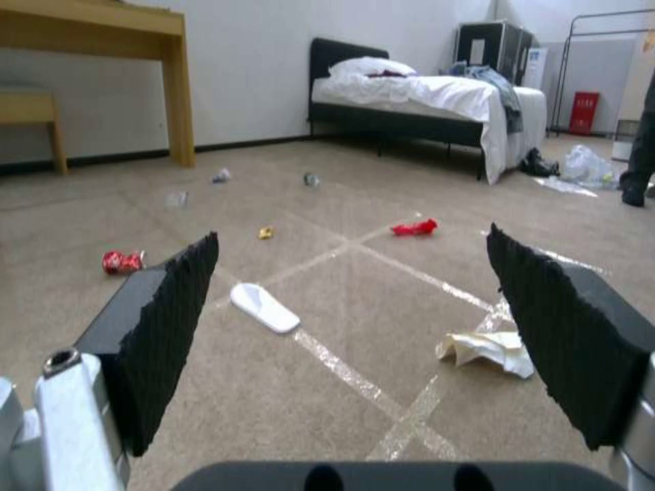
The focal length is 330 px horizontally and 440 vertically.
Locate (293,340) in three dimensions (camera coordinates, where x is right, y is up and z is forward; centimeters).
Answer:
(-9.6, -19.8, 90.8)

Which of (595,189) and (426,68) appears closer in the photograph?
(595,189)

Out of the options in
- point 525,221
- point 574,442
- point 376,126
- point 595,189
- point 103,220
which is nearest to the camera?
point 574,442

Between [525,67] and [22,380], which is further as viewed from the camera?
[525,67]

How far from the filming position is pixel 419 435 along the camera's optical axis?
26.77 inches

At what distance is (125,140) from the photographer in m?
2.52

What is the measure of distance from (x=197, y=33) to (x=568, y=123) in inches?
251.65

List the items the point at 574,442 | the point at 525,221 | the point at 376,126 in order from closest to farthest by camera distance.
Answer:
the point at 574,442, the point at 525,221, the point at 376,126

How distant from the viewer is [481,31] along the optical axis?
5.54 metres

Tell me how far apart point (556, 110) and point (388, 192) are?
570.8 centimetres

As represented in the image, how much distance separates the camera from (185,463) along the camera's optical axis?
608 millimetres

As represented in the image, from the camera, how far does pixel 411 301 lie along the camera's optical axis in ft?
3.60

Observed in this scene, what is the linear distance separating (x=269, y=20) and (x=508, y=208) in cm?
254.9

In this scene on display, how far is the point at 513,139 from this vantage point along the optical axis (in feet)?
9.07

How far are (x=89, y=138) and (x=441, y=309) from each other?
100.44 inches

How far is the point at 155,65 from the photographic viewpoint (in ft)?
8.49

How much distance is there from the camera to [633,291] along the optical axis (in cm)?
122.9

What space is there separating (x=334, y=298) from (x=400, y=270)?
0.32 m

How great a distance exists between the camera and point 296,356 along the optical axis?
853mm

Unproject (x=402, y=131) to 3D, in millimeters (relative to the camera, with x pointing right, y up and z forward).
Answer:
(693, 795, 3102)

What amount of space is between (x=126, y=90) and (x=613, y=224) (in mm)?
3277

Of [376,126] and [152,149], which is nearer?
[152,149]

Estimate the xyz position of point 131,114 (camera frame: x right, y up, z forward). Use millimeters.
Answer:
(-1513, 749, 2527)
